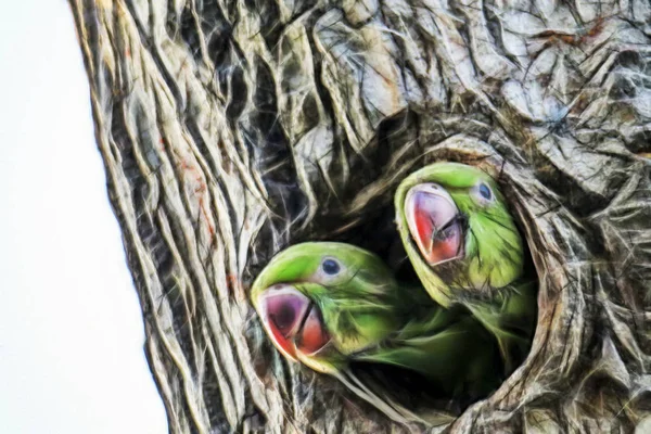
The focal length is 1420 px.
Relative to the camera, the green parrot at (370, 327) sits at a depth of 42.8 cm.
